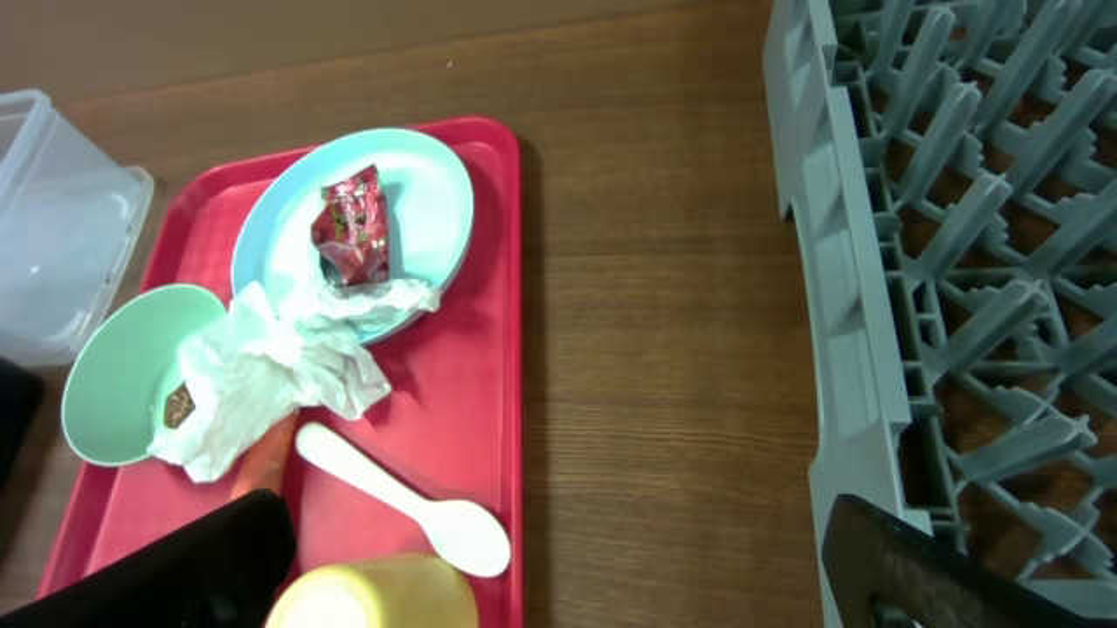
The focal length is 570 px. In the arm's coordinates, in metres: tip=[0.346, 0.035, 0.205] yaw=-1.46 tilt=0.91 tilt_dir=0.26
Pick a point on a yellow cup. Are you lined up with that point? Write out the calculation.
Yellow cup: pixel (397, 592)
Spot straight below the gripper: (635, 572)
Offset right in the picture ≈ -0.096 m
Offset up in the picture ≈ -0.010 m
Picture right, in the arm's axes = (cos(yaw), sin(yaw)) = (cos(-1.46), sin(-1.46)) = (0.111, -0.994)
Picture up, in the arm's axes = (-sin(yaw), cos(yaw)) = (0.994, 0.111)
Move = offset right · picture right + offset up · picture up = -0.096 · (0.111, -0.994) + (-0.010) · (0.994, 0.111) = (-0.021, 0.094) m
New position = tip + move = (0.346, 0.035) + (-0.021, 0.094) = (0.325, 0.129) m
Distance to move = √((-0.021)² + 0.094²) = 0.096 m
Lined up (within 0.02 m)? 0.096 ≥ 0.02, so no
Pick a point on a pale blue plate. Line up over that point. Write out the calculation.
Pale blue plate: pixel (428, 191)
Spot straight below the gripper: (635, 572)
Offset right in the picture ≈ -0.133 m
Offset up in the picture ≈ 0.251 m
Picture right, in the arm's axes = (cos(yaw), sin(yaw)) = (cos(-1.46), sin(-1.46)) = (0.111, -0.994)
Picture up, in the arm's axes = (-sin(yaw), cos(yaw)) = (0.994, 0.111)
Move = offset right · picture right + offset up · picture up = -0.133 · (0.111, -0.994) + 0.251 · (0.994, 0.111) = (0.235, 0.160) m
New position = tip + move = (0.346, 0.035) + (0.235, 0.160) = (0.581, 0.195) m
Distance to move = √(0.235² + 0.160²) = 0.284 m
Lined up before moving (within 0.02 m)? 0.284 ≥ 0.02, so no
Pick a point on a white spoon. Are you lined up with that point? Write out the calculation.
White spoon: pixel (463, 531)
Spot straight below the gripper: (635, 572)
Offset right in the picture ≈ -0.088 m
Offset up in the picture ≈ 0.020 m
Picture right, in the arm's axes = (cos(yaw), sin(yaw)) = (cos(-1.46), sin(-1.46)) = (0.111, -0.994)
Picture up, in the arm's axes = (-sin(yaw), cos(yaw)) = (0.994, 0.111)
Move = offset right · picture right + offset up · picture up = -0.088 · (0.111, -0.994) + 0.020 · (0.994, 0.111) = (0.010, 0.090) m
New position = tip + move = (0.346, 0.035) + (0.010, 0.090) = (0.356, 0.125) m
Distance to move = √(0.010² + 0.090²) = 0.091 m
Lined up (within 0.02 m)? 0.091 ≥ 0.02, so no
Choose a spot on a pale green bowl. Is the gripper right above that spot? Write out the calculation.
Pale green bowl: pixel (123, 382)
Spot straight below the gripper: (635, 572)
Offset right in the picture ≈ -0.334 m
Offset up in the picture ≈ 0.115 m
Picture right, in the arm's axes = (cos(yaw), sin(yaw)) = (cos(-1.46), sin(-1.46)) = (0.111, -0.994)
Picture up, in the arm's axes = (-sin(yaw), cos(yaw)) = (0.994, 0.111)
Move = offset right · picture right + offset up · picture up = -0.334 · (0.111, -0.994) + 0.115 · (0.994, 0.111) = (0.077, 0.345) m
New position = tip + move = (0.346, 0.035) + (0.077, 0.345) = (0.423, 0.380) m
Distance to move = √(0.077² + 0.345²) = 0.353 m
Lined up (within 0.02 m)? 0.353 ≥ 0.02, so no
